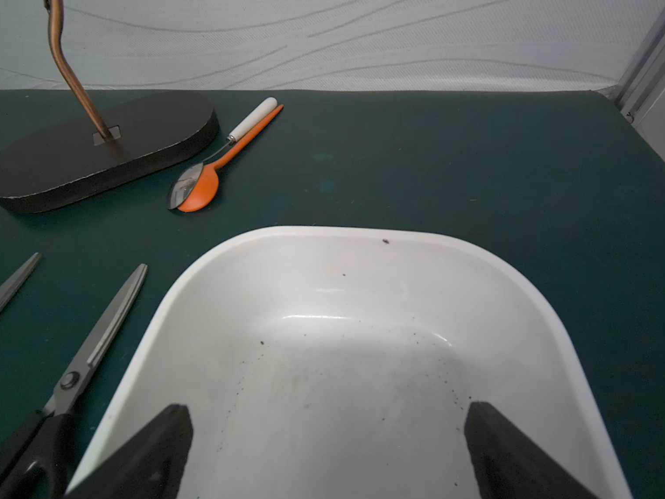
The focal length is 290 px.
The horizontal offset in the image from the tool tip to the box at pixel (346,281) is 1.6 cm right.
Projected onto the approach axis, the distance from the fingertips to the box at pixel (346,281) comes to 7.8 cm.
